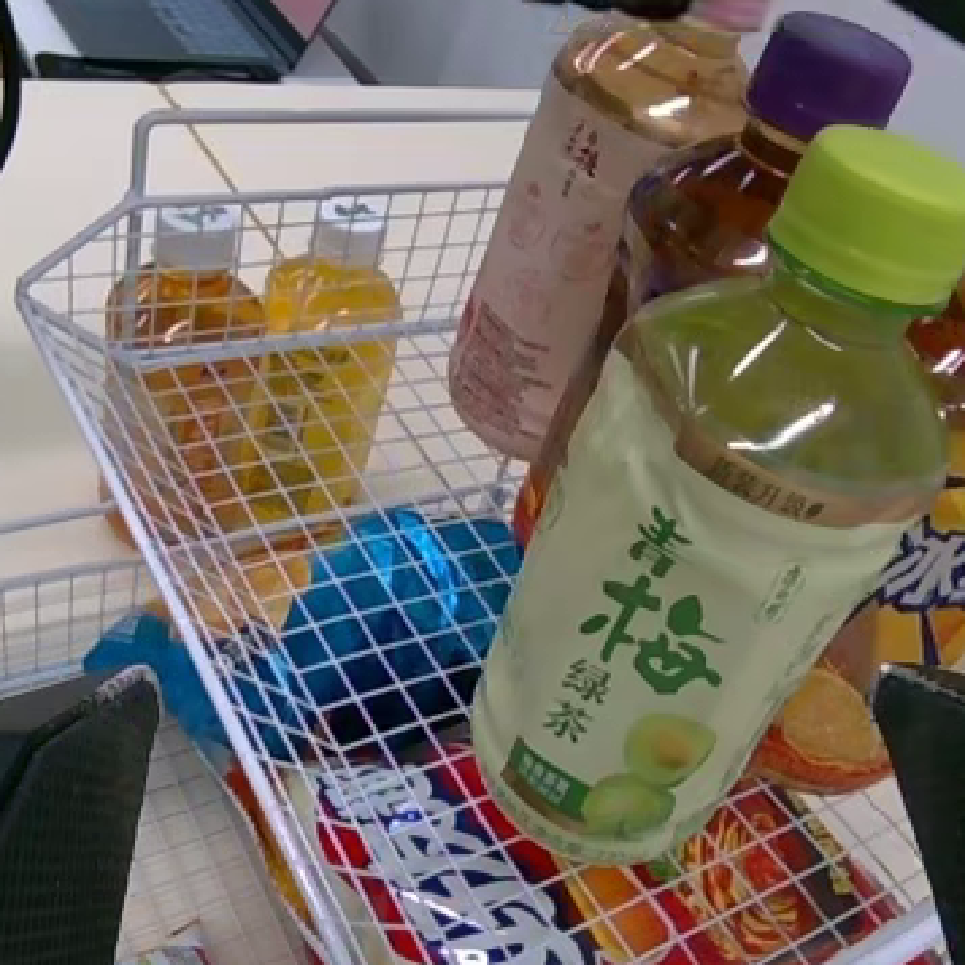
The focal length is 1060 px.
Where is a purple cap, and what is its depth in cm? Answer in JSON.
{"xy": [825, 68], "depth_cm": 22.1}
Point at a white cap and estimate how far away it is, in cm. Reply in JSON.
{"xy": [350, 228], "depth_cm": 39.9}
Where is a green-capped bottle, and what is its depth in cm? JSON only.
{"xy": [758, 447], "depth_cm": 17.5}
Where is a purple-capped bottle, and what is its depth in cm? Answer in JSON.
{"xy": [704, 204], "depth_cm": 24.0}
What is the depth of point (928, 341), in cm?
20.9
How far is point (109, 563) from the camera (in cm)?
43.4
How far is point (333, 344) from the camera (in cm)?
39.2
